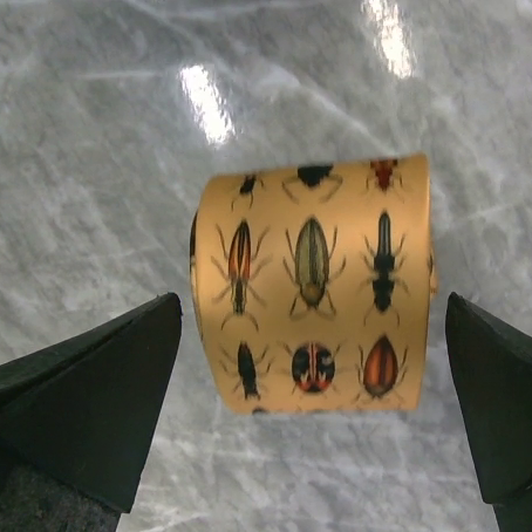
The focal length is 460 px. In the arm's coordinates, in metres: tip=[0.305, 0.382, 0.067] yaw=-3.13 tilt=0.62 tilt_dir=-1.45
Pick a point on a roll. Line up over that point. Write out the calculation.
Roll: at (313, 273)
Spot straight below the gripper: (309, 305)
Error right in the image ≈ 0.002 m
Error up in the image ≈ 0.015 m
Image right, in the arm's axes = (cos(yaw), sin(yaw)) = (cos(-3.13), sin(-3.13)) = (-1.000, -0.012)
Image up, in the arm's axes = (-sin(yaw), cos(yaw)) = (0.012, -1.000)
Move = error right · image right + error up · image up = 0.002 · (-1.000, -0.012) + 0.015 · (0.012, -1.000) = (-0.002, -0.015) m
Goal = tip + move = (0.305, 0.382) + (-0.002, -0.015) = (0.303, 0.367) m
Distance to move = √((-0.002)² + (-0.015)²) = 0.015 m
Lined up before moving (within 0.02 m)? 0.015 < 0.02, so yes
